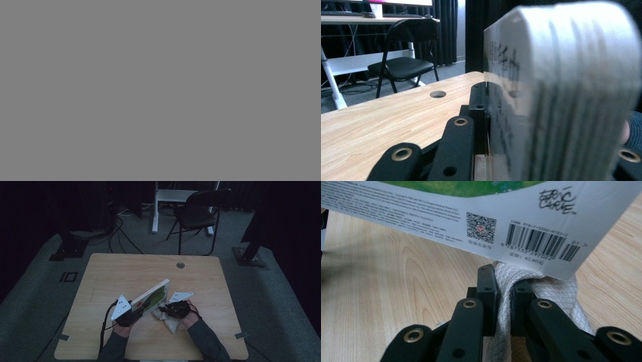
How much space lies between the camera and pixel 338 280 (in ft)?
0.734

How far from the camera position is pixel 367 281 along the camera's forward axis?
218mm

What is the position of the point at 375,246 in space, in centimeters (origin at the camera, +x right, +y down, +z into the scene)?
(-16.8, -4.0, 26.1)

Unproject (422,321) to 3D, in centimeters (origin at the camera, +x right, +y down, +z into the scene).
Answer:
(-6.3, 5.4, 17.7)

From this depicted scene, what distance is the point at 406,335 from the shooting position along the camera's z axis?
0.190ft

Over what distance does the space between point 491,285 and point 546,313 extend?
0.094ft

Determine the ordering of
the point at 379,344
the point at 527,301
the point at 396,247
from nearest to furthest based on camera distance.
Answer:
the point at 527,301
the point at 379,344
the point at 396,247

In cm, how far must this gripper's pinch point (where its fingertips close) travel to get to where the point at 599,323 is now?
12.3

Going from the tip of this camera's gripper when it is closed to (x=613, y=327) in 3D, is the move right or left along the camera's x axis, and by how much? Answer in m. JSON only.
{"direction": "right", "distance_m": 0.039}

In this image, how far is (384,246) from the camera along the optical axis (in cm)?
25.9

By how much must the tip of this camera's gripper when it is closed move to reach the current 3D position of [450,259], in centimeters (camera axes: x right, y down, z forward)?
(-5.1, -2.3, 11.6)

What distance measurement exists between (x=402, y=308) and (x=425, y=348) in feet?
0.512

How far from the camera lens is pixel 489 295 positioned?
0.077m

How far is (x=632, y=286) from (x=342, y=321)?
1.066 ft

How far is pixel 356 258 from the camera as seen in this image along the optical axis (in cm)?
24.8

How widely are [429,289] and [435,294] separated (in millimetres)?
10

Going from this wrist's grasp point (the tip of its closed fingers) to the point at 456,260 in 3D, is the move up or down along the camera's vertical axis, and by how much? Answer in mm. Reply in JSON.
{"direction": "up", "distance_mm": 22}

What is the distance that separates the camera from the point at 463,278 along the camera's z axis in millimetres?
206

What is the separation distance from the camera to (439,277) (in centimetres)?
21.1

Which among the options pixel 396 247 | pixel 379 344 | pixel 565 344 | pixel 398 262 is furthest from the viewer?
pixel 396 247

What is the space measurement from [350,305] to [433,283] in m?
0.102

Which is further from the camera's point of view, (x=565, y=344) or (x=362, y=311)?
(x=362, y=311)

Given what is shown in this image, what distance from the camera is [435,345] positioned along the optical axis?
6.2cm

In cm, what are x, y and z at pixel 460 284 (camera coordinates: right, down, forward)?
(-2.5, 1.7, 20.1)

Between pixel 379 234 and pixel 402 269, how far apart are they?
0.102 metres

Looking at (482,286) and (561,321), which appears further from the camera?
(482,286)
